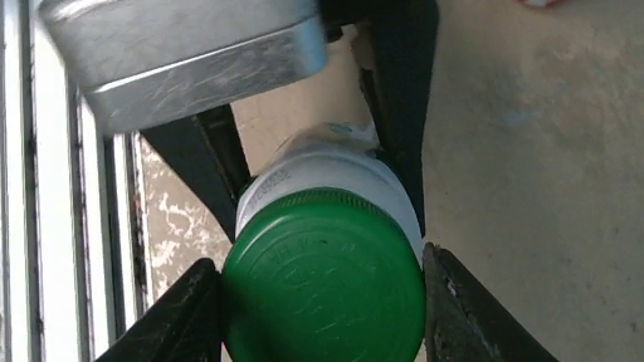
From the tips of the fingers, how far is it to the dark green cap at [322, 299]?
0.4 inches
